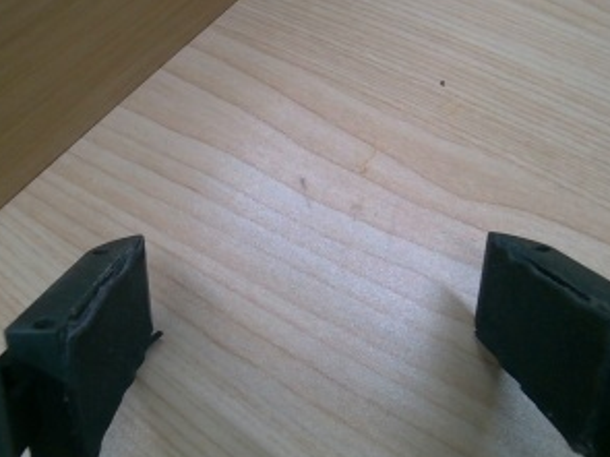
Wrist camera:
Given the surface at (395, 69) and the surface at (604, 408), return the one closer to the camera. The surface at (604, 408).
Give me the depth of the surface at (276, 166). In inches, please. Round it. ~5in.
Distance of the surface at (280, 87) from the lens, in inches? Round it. ~6in.
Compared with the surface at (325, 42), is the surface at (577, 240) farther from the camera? No.
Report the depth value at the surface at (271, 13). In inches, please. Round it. ~6in.
